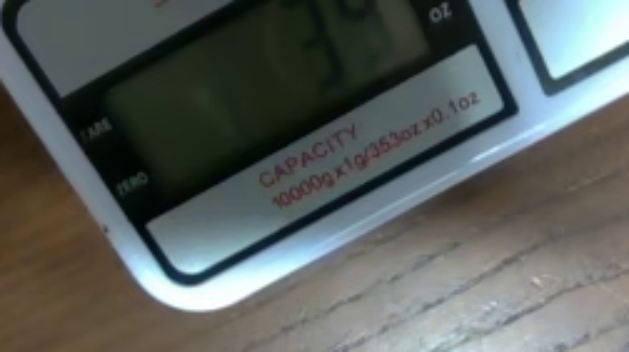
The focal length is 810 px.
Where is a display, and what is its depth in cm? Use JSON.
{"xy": [233, 93], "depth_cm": 13.6}
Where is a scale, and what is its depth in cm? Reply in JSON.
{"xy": [295, 6], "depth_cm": 13.2}
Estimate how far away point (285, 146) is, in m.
0.139
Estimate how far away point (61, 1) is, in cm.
12.8
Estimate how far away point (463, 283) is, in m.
0.164
